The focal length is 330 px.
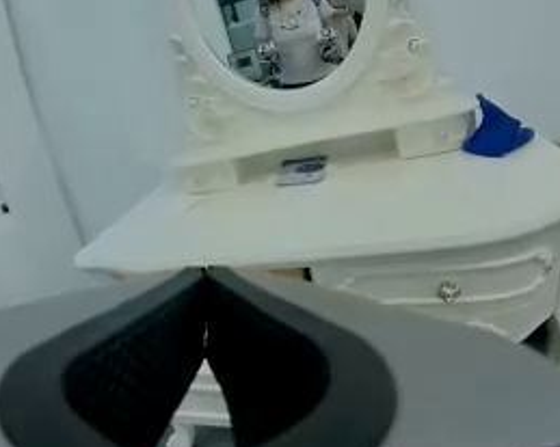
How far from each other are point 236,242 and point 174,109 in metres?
0.516

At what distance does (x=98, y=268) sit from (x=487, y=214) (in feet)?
2.271

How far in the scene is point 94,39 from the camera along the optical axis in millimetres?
806

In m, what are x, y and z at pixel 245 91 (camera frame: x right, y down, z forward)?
(-0.082, -0.333, 0.792)

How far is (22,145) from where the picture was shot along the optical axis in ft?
3.080

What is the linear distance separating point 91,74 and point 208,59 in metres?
0.452

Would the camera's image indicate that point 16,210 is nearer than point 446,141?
No

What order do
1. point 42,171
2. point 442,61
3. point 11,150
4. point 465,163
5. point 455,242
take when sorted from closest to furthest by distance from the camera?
point 455,242
point 465,163
point 442,61
point 11,150
point 42,171

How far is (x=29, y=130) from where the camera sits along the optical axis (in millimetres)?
958

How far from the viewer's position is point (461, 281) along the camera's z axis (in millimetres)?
501

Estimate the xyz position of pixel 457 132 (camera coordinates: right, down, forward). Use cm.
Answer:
(38.0, -16.7, 66.2)

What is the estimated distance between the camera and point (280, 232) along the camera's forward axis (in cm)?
60.0

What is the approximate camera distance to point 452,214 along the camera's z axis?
1.665ft

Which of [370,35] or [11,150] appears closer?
[370,35]

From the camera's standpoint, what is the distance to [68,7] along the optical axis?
756mm

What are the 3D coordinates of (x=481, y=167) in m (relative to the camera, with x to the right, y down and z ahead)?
(0.382, -0.082, 0.598)

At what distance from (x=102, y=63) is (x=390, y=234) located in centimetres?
94.1

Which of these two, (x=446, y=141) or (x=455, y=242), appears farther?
(x=446, y=141)

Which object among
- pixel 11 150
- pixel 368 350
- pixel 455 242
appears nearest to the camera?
pixel 368 350

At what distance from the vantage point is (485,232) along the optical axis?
452mm

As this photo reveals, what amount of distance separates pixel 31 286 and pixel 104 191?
1.471ft

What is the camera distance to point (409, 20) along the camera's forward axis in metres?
0.653

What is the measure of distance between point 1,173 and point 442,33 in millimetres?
1391
